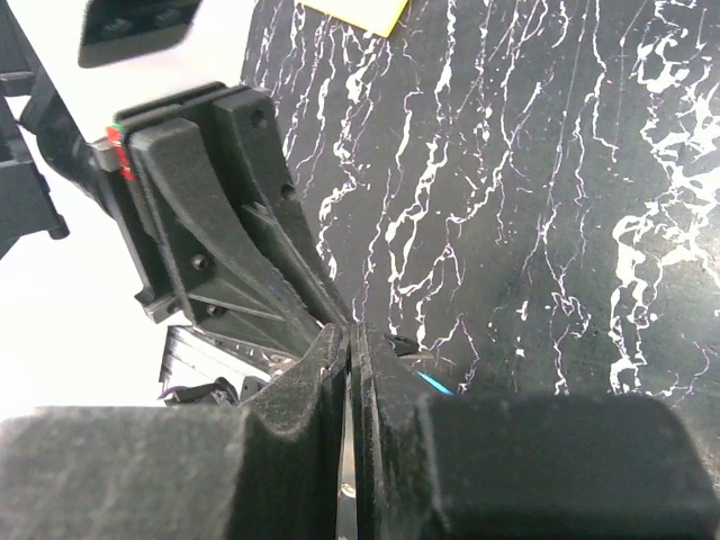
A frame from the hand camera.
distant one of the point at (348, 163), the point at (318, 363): The point at (348, 163).
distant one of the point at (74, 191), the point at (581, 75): The point at (74, 191).
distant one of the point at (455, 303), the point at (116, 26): The point at (455, 303).
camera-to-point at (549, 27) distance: 377 mm.
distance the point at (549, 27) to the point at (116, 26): 364 mm.
